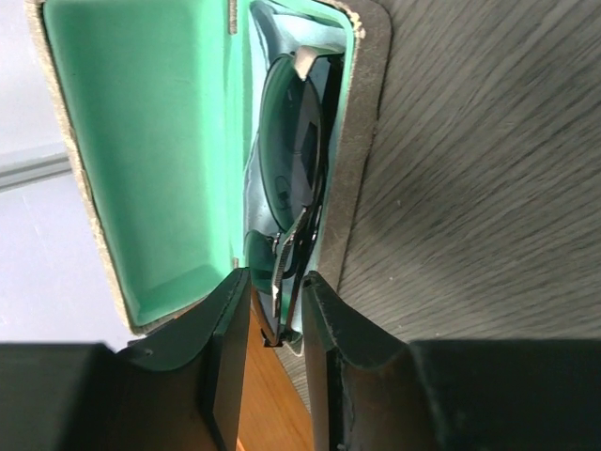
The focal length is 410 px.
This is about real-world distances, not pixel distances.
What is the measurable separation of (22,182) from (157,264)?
616 mm

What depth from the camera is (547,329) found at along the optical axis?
0.114 metres

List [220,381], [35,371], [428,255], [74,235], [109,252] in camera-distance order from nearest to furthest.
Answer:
1. [35,371]
2. [220,381]
3. [428,255]
4. [109,252]
5. [74,235]

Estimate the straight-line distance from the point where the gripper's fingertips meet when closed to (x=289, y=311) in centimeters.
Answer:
3.3

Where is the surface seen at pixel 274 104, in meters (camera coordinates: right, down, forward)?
(-0.009, -0.041, 0.137)

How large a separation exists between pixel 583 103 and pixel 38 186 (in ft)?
2.551

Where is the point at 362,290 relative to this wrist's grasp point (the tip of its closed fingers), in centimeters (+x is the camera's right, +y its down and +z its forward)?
(3.6, 0.8, 2.7)

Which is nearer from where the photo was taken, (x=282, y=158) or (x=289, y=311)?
(x=282, y=158)

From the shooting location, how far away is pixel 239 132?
6.24 inches

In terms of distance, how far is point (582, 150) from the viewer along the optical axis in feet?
0.306

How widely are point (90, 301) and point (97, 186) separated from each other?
22.46 inches

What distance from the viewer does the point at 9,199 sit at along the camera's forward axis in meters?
0.648

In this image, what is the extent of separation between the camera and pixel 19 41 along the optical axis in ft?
1.598

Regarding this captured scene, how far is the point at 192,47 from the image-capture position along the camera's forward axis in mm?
143

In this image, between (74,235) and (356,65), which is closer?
(356,65)

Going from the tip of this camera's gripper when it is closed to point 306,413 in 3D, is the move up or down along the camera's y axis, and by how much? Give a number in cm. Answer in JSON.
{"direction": "down", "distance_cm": 10.3}

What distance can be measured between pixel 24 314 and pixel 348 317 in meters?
0.662

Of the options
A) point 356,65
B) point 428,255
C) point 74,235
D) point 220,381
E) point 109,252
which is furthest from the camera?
point 74,235

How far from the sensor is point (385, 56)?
0.400 feet

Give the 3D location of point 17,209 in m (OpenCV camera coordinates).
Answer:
(-0.469, -0.026, 0.646)

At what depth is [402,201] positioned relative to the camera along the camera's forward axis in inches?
5.51

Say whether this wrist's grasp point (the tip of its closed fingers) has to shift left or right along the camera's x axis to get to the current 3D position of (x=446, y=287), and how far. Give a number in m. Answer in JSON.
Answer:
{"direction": "right", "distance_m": 0.059}

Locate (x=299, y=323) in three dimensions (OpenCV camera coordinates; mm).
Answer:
(-1, 44, 183)

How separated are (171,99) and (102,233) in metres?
0.061

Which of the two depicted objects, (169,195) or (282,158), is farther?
(169,195)

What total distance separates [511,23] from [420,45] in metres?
0.025

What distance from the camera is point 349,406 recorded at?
0.050 metres
